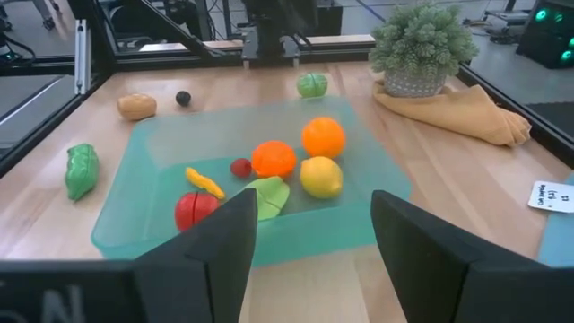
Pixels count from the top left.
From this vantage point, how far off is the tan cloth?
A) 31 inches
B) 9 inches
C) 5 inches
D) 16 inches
D

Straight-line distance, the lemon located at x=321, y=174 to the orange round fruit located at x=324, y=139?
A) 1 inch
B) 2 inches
B

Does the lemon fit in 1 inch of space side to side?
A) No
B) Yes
A

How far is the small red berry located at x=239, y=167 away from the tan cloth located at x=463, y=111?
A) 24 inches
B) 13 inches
B

